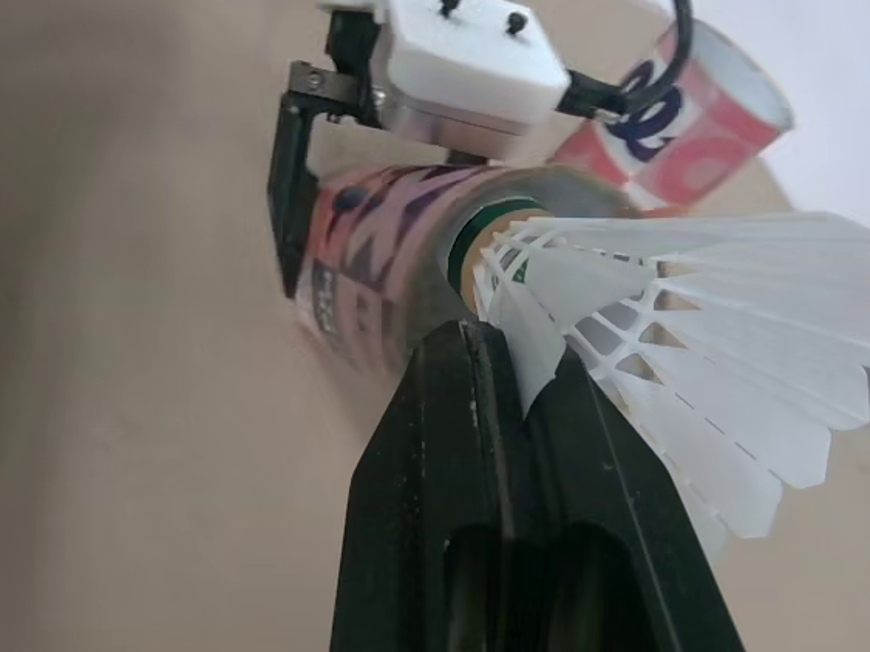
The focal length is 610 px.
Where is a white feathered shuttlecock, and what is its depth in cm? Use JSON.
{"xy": [731, 334], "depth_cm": 10.8}
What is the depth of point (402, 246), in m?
0.121
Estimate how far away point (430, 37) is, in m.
0.141
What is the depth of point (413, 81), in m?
0.140
